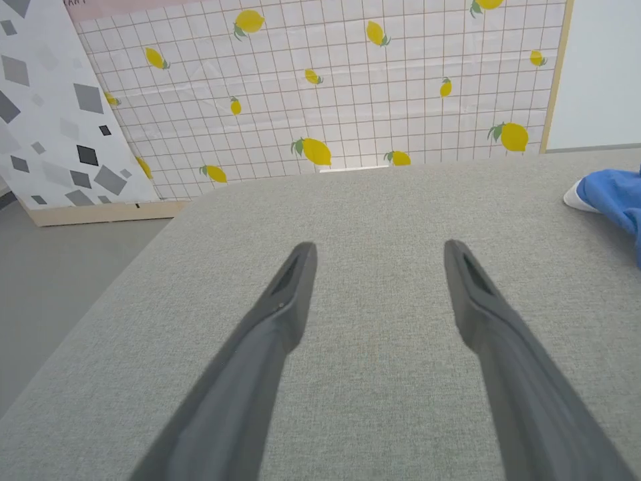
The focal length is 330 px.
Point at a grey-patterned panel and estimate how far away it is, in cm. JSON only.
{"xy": [21, 106], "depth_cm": 92.7}
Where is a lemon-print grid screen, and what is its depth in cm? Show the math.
Pixel: (340, 86)
Edge pixels: (118, 109), (558, 50)
Apparent span = sqrt((558 - 118)^2 + (109 - 50)^2) = 444 px
True span ≈ 122.5 cm
Depth = focal length * true span / apparent span = 330 * 122.5 / 444 = 91.0 cm
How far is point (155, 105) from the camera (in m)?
0.923
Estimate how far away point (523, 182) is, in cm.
39.9
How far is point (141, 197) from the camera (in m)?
1.101
